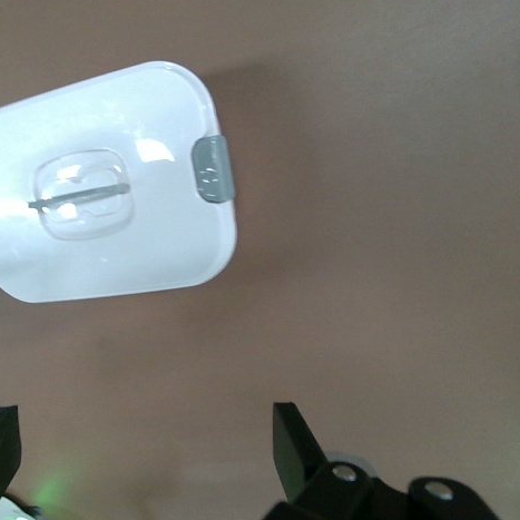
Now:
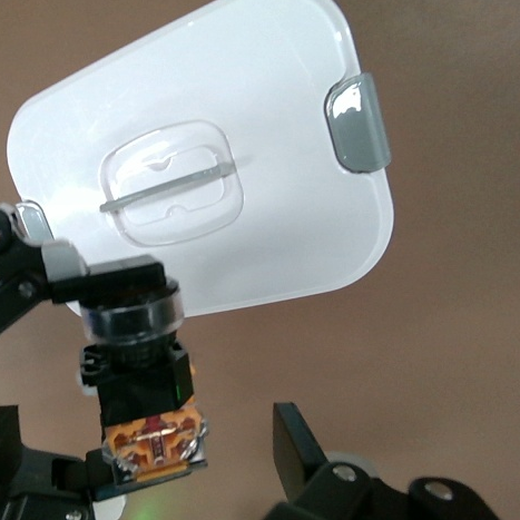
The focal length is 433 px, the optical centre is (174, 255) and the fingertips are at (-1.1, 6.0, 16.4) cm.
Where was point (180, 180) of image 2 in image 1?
[90, 192]
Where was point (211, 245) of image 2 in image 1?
[108, 243]
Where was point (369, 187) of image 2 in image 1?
[216, 213]
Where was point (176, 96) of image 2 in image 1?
[93, 130]
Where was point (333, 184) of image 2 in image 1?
[193, 208]
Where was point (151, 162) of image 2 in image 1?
[71, 175]
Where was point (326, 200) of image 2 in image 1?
[189, 219]
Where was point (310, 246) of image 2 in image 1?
[175, 251]
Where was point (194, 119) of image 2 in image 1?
[103, 149]
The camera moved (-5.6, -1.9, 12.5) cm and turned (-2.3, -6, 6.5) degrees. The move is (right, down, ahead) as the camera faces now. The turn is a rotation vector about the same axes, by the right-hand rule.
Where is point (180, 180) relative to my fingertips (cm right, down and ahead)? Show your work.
Match in image 1: (90, 192)
Lens distortion: small
Corrected for the turn = (90, 192) rotated by (2.3, 6, -6.5) degrees = (128, 183)
Shift in x = 128 - 180 = -52 px
Pixels from centre = 128 - 174 = -46 px
Depth = (focal length · move right - pixels from centre · move ahead) / shift = (433 · (-5.6) - (-46) · 12.5) / (-52) = (-2424.8 - (-575)) / (-52) = -1849.8 / (-52) = 35.6 cm
Right of the camera = (x - centre x) · depth / focal length = (180 - 174) · 35.6 / 433 = 0.5 cm
Down from the camera = (y - centre y) · depth / focal length = (180 - 255) · 35.6 / 433 = -6.2 cm
Offset = (right, down, depth) - fingertips = (0.5, -6.2, 35.6) - (-1.1, 6.0, 16.4) = (1.6, -12.2, 19.2) cm
Between the fingers? no
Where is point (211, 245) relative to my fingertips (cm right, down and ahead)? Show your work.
Match in image 1: (108, 243)
Lens distortion: small
Corrected for the turn = (108, 243) rotated by (2.3, 6, -6.5) degrees = (152, 231)
Shift in x = 152 - 211 = -59 px
Pixels from centre = 152 - 174 = -22 px
Depth = (focal length · move right - pixels from centre · move ahead) / shift = (433 · (-5.6) - (-22) · 12.5) / (-59) = (-2424.8 - (-275)) / (-59) = -2149.8 / (-59) = 36.4 cm
Right of the camera = (x - centre x) · depth / focal length = (211 - 174) · 36.4 / 433 = 3.1 cm
Down from the camera = (y - centre y) · depth / focal length = (245 - 255) · 36.4 / 433 = -0.8 cm
Offset = (right, down, depth) - fingertips = (3.1, -0.8, 36.4) - (-1.1, 6.0, 16.4) = (4.2, -6.8, 20.0) cm
Between the fingers? no
